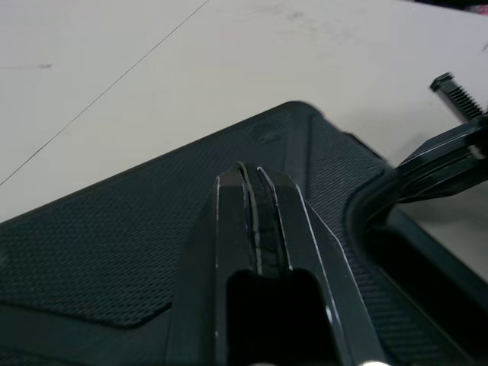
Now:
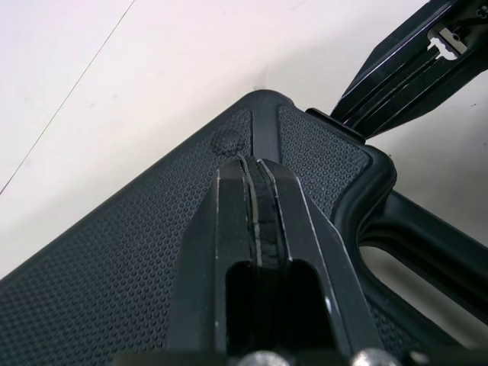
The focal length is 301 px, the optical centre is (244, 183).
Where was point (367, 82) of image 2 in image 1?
moved
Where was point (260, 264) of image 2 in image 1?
on the gripper
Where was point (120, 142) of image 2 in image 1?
[178, 140]
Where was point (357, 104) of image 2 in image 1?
moved
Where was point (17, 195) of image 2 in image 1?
[84, 165]
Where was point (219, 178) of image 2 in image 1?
on the gripper
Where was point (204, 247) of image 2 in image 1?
on the gripper
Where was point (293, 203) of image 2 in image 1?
on the gripper
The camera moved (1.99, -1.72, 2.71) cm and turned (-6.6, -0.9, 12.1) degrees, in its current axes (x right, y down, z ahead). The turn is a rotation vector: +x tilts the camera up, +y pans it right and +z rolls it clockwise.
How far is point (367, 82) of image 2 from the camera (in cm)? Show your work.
Match in image 1: it moved, so can't triangulate
Estimated depth ~ 10.4 cm
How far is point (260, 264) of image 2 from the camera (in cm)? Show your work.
Match in image 1: it moves with the camera, so can't triangulate
Estimated depth ~ 5.6 cm
